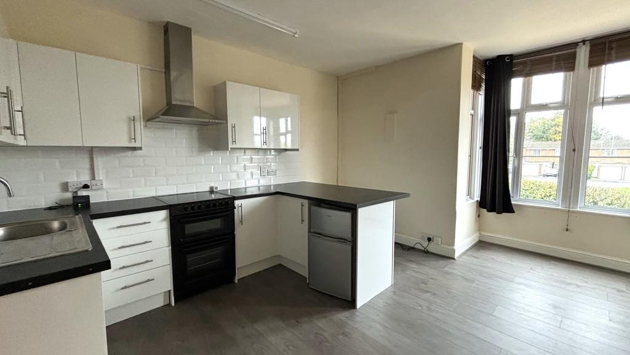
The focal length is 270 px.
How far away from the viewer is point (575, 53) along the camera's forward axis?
3.29m

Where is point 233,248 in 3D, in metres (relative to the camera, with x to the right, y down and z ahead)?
(-0.83, 0.72, 2.73)

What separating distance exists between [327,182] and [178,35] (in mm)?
2953

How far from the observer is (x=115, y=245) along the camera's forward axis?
81.0 inches

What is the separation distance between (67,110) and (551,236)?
5.47 metres

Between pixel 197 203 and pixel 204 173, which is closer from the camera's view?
pixel 197 203

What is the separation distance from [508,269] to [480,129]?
201 cm

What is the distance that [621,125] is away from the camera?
3115 millimetres

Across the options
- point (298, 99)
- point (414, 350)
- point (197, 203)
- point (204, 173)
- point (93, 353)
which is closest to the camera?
point (93, 353)

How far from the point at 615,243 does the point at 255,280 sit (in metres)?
4.23

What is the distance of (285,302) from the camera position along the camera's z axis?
97.3 inches

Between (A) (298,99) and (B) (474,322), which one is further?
(A) (298,99)

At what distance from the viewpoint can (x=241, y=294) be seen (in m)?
2.59

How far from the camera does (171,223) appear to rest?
232 centimetres

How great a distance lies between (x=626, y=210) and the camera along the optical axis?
315cm

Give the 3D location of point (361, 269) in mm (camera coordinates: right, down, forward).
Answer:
(412, 816, 2365)

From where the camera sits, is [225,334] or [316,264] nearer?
[225,334]

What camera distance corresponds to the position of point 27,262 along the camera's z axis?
3.31 feet

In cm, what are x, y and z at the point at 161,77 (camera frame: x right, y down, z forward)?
(-159, -103, 277)

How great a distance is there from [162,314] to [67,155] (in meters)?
1.59

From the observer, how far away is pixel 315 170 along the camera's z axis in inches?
174

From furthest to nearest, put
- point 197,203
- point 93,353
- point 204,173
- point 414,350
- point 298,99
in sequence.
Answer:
point 298,99, point 204,173, point 197,203, point 414,350, point 93,353

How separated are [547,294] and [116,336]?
3.80 meters
